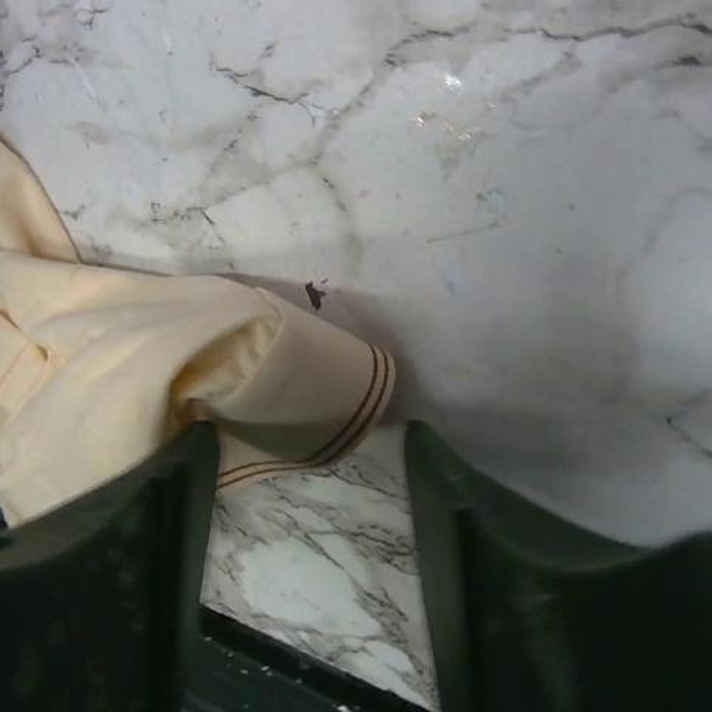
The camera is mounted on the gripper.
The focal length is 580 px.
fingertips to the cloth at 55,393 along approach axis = 1.9 cm
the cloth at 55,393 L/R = Left
